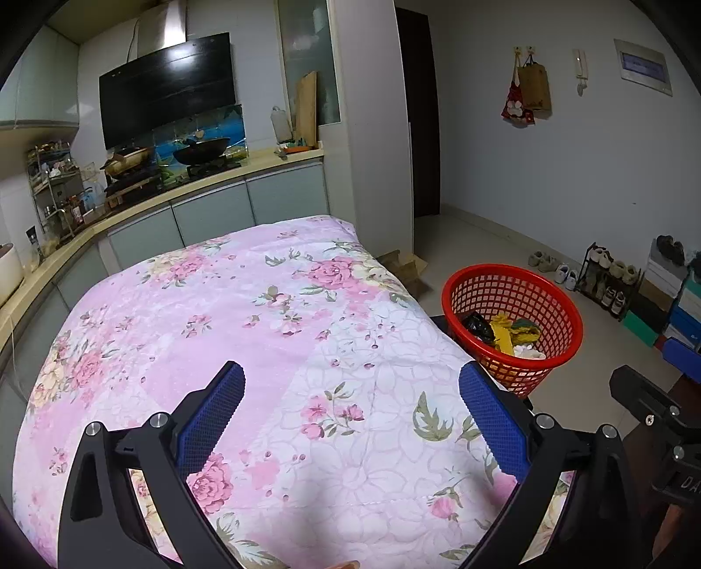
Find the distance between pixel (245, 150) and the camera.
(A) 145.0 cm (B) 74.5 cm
A

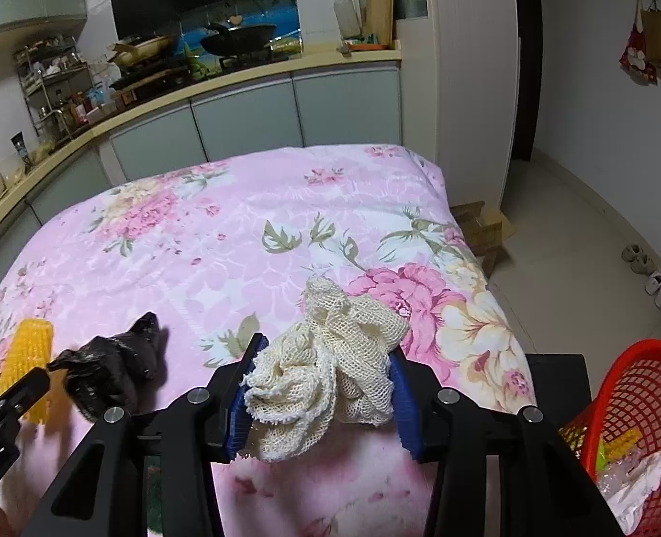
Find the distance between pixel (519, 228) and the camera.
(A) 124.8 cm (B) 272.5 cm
A

